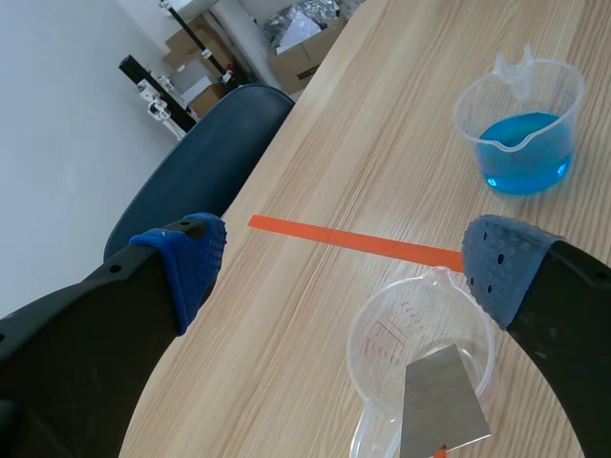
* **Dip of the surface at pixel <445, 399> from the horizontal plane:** 52 degrees
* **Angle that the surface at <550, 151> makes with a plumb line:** 4 degrees
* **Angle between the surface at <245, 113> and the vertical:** 36 degrees
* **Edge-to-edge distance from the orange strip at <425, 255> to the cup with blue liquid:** 0.065 meters
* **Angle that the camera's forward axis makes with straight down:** 48 degrees
